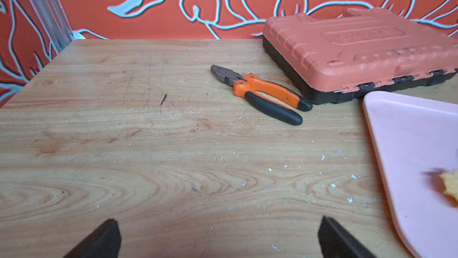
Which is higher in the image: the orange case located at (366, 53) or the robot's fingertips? the orange case located at (366, 53)
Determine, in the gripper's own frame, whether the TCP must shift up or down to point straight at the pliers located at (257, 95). down
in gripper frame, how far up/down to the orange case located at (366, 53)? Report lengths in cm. 2.5 centimetres up
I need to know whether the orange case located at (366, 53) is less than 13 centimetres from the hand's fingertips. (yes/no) no
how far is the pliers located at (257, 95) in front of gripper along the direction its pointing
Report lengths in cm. 20.4 centimetres
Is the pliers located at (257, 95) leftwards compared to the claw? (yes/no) no
